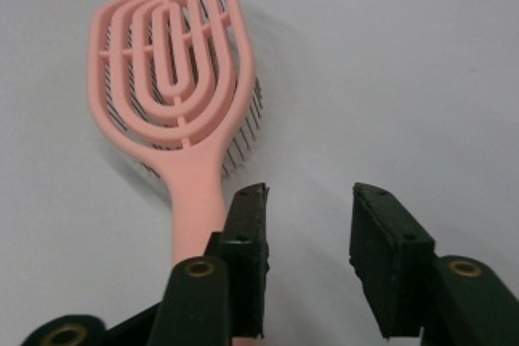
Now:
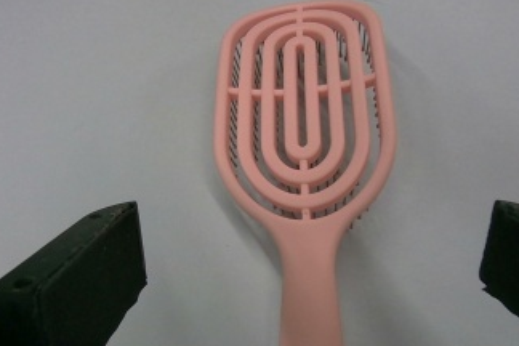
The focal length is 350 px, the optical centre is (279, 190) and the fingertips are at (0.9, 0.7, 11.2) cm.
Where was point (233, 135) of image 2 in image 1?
[109, 91]
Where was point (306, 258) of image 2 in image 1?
[190, 180]
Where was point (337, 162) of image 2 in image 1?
[206, 90]
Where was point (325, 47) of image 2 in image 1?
[188, 6]
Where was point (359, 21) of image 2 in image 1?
out of view
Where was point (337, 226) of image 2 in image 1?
[216, 146]
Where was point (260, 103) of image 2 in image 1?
[131, 61]
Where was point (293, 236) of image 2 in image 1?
[176, 164]
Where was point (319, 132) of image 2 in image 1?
[187, 71]
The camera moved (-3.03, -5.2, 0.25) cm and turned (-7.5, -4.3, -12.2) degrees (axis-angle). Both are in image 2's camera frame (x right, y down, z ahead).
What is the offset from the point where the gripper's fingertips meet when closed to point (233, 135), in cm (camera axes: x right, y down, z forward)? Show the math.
Same point in image 1: (109, 91)
Lens distortion: small
Without the rotation = (109, 91) rotated by (7.5, 4.3, 12.2) degrees = (162, 11)
Parallax in y = 11 - 135 = -124 px
Pixels from centre = 11 - 190 = -179 px
Depth = (focal length · move down - pixels from centre · move ahead) / parallax = (350 · (-5.2) - (-179) · 0.25) / (-124) = (-1820 - (-44.75)) / (-124) = -1775.25 / (-124) = 14.3 cm
Right of the camera = (x - centre x) · depth / focal length = (233 - 279) · 14.3 / 350 = -1.9 cm
Down from the camera = (y - centre y) · depth / focal length = (135 - 190) · 14.3 / 350 = -2.2 cm
Offset = (right, down, depth) - fingertips = (-1.9, -2.2, 14.3) - (0.9, 0.7, 11.2) = (-2.8, -2.9, 3.1) cm
Is that point where the fingertips would close? no
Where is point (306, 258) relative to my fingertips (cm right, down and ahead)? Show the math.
Same point in image 1: (190, 180)
Lens distortion: small
Without the rotation = (190, 180) rotated by (7.5, 4.3, 12.2) degrees = (225, 119)
Parallax in y = 119 - 258 = -139 px
Pixels from centre = 119 - 190 = -71 px
Depth = (focal length · move down - pixels from centre · move ahead) / parallax = (350 · (-5.2) - (-71) · 0.25) / (-139) = (-1820 - (-17.75)) / (-139) = -1802.25 / (-139) = 13.0 cm
Right of the camera = (x - centre x) · depth / focal length = (306 - 279) · 13.0 / 350 = 1.0 cm
Down from the camera = (y - centre y) · depth / focal length = (258 - 190) · 13.0 / 350 = 2.5 cm
Offset = (right, down, depth) - fingertips = (1.0, 2.5, 13.0) - (0.9, 0.7, 11.2) = (0.1, 1.8, 1.8) cm
Is that point where the fingertips would close? no
